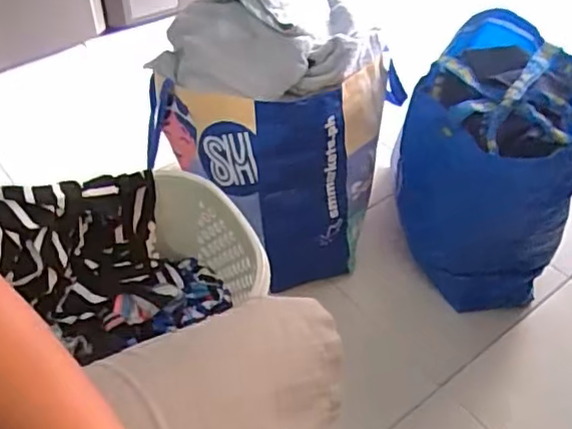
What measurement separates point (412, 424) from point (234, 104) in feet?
1.993

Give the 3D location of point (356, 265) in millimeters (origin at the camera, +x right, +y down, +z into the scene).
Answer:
(137, 98, 1230)

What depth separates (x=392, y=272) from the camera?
4.058ft

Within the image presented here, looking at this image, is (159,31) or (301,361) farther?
(159,31)

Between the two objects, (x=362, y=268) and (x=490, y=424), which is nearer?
(x=490, y=424)

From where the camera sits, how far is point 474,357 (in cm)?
114.3

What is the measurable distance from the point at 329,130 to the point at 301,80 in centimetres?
9.7

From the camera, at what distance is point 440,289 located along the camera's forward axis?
3.972 feet

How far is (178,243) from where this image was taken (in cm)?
94.5

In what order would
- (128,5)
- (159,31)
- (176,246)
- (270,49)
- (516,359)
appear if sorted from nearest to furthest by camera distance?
1. (176,246)
2. (270,49)
3. (516,359)
4. (159,31)
5. (128,5)

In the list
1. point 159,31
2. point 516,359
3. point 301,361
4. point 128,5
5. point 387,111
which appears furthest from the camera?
point 128,5

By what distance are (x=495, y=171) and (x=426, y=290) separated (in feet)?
0.999

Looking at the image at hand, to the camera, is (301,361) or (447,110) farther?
(447,110)

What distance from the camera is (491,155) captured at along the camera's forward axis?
39.15 inches

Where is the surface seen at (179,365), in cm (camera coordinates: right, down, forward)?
(-8.9, 12.6, 53.2)

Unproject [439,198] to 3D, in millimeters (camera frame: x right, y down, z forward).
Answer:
(274, -28, 1124)

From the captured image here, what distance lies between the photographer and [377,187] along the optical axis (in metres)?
1.425

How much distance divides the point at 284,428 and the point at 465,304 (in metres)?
0.744

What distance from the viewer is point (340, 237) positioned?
1196 millimetres

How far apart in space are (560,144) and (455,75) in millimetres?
212

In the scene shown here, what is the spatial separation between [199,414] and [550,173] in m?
0.731

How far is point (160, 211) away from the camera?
91.8cm

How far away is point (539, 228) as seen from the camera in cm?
107.5
